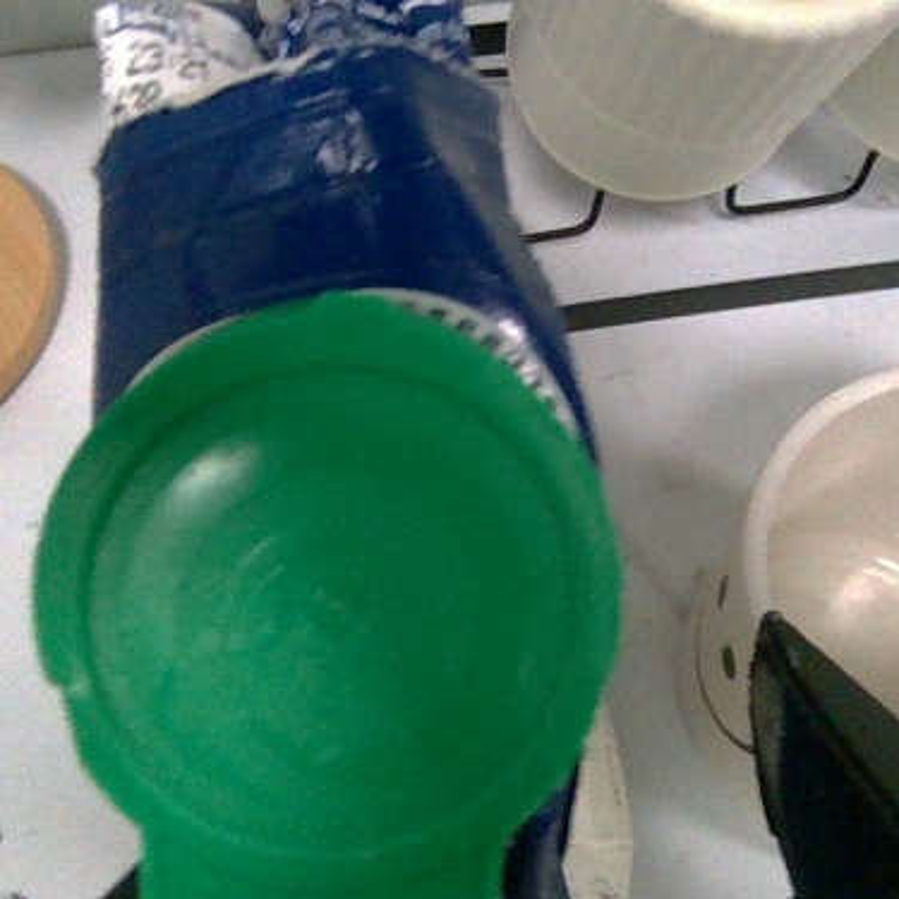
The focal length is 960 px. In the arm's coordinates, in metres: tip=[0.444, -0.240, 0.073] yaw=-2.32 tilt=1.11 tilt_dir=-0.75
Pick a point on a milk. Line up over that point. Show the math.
Milk: pixel (353, 523)
Spot straight below the gripper: (543, 618)
Gap right in the picture ≈ -0.016 m
Gap up in the picture ≈ -0.012 m (measured in the arm's xy plane; from this camera angle, the point appears above the landing spot)
Picture right, in the arm's axes = (cos(yaw), sin(yaw)) = (cos(-2.32), sin(-2.32)) = (-0.681, -0.732)
Picture up, in the arm's axes = (-sin(yaw), cos(yaw)) = (0.732, -0.681)
Move = gap right * picture right + gap up * picture up = -0.016 * (-0.681, -0.732) + (-0.012) * (0.732, -0.681) = (0.002, 0.020) m
Target = tip + move = (0.444, -0.240) + (0.002, 0.020) = (0.446, -0.220) m
Length of the move = sqrt(0.002^2 + 0.020^2) = 0.02010 m
Lined up before the move (within 0.02 m)? 0.02010 >= 0.02, so no
